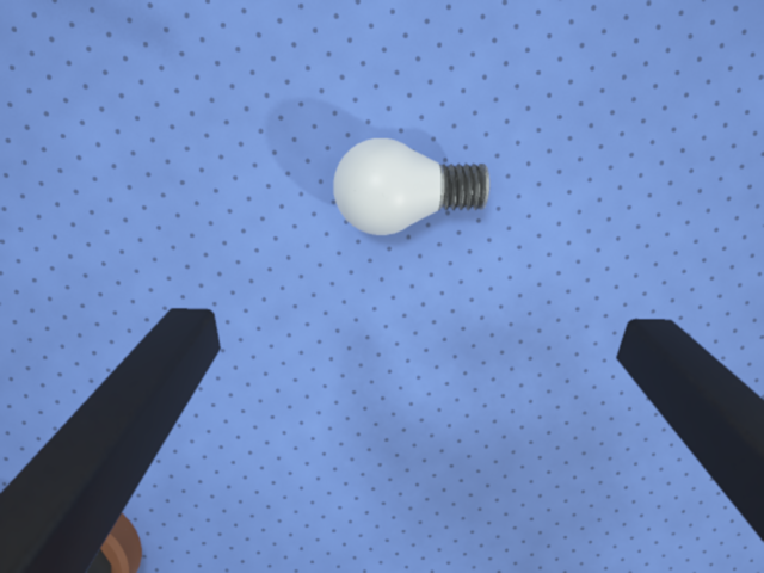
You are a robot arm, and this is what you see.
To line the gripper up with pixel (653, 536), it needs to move 194 mm right.
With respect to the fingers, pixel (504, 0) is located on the right.
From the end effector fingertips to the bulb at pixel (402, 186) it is 117 mm.
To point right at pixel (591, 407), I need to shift 135 mm right and 147 mm down.
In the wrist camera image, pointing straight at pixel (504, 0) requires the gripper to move up.
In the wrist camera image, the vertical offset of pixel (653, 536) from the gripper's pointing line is 252 mm down.
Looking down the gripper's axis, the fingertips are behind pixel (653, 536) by 109 mm.
